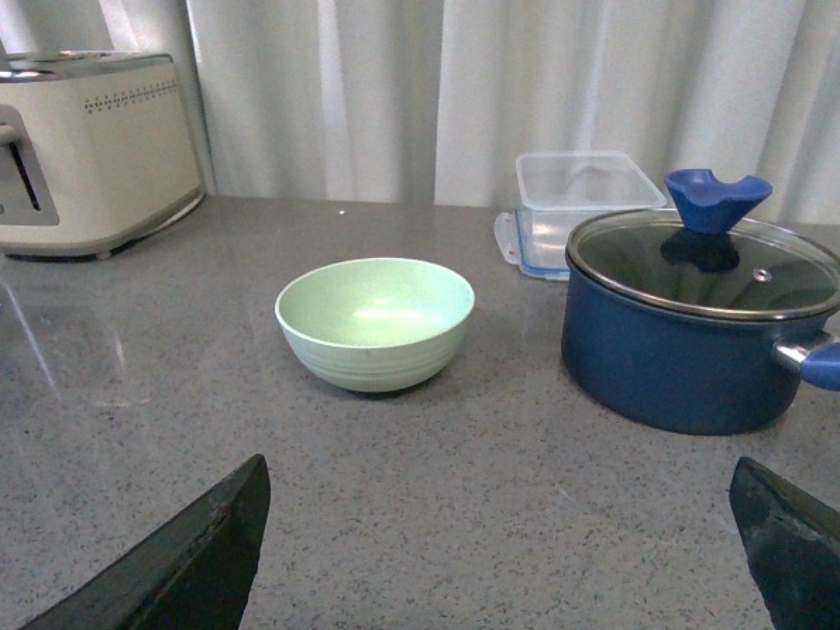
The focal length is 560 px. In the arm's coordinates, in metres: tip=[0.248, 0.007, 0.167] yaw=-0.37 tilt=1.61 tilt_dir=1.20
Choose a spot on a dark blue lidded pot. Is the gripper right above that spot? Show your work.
Dark blue lidded pot: at (703, 331)
Where the gripper would land: below the picture
Gap right in the picture ≈ 0.131 m
Gap up in the picture ≈ 0.191 m
Picture right, in the arm's axes = (cos(yaw), sin(yaw)) = (cos(-0.37), sin(-0.37)) = (0.932, -0.362)
Picture up, in the arm's axes = (-sin(yaw), cos(yaw)) = (0.362, 0.932)
Move = gap right × picture right + gap up × picture up = 0.131 × (0.932, -0.362) + 0.191 × (0.362, 0.932) = (0.191, 0.131) m
Target = tip + move = (0.248, 0.007) + (0.191, 0.131) = (0.439, 0.138) m
Length of the move = √(0.191² + 0.131²) = 0.232 m
Lined up (within 0.02 m)? 0.232 ≥ 0.02, so no
